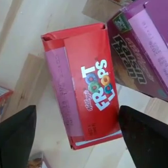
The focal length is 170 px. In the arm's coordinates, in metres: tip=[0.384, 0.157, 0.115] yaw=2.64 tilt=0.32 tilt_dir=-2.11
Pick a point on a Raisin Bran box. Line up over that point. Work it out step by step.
Raisin Bran box: pixel (167, 42)
Where the gripper would land: (79, 112)
Offset right in the picture ~ 0.052 m
Offset up in the picture ~ 0.044 m
Picture right, in the arm's axes = (cos(yaw), sin(yaw)) = (cos(2.64), sin(2.64)) = (-0.877, 0.481)
Picture up, in the arm's axes = (-sin(yaw), cos(yaw)) = (-0.481, -0.877)
Move = offset right * picture right + offset up * picture up = 0.052 * (-0.877, 0.481) + 0.044 * (-0.481, -0.877) = (-0.067, -0.014) m
Goal = tip + move = (0.384, 0.157) + (-0.067, -0.014) = (0.317, 0.143) m
Length of the move = sqrt((-0.067)**2 + (-0.014)**2) = 0.068 m
Lined up to begin with (within 0.02 m)? 0.068 >= 0.02, so no
